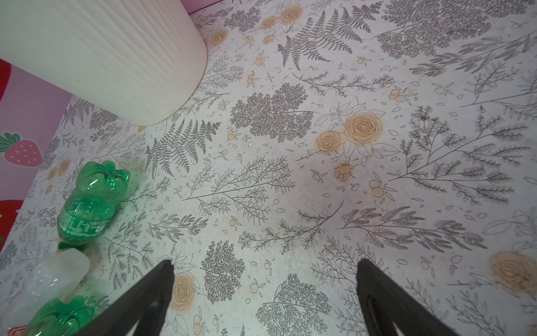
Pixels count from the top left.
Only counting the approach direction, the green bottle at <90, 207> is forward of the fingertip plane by 6 inches.
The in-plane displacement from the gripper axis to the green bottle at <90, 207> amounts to 10 inches left and 3 inches down.
